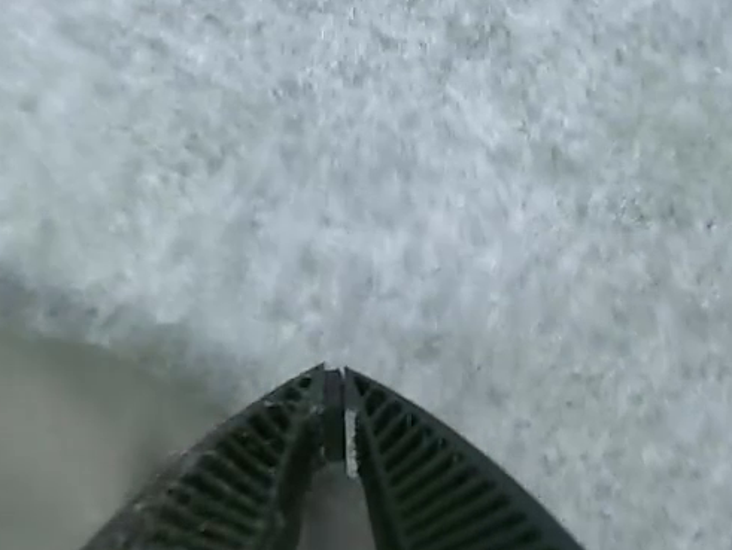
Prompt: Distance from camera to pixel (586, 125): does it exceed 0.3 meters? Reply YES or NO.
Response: NO.

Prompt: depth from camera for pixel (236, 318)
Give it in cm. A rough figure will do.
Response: Approximately 14 centimeters.

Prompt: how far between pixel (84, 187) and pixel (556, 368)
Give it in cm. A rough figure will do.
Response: Approximately 11 centimeters.

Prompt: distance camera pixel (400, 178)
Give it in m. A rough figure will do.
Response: Approximately 0.15 meters.

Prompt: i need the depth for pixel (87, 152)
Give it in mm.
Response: Approximately 136 millimeters.

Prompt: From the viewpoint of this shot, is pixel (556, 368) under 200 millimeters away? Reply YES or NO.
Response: YES.

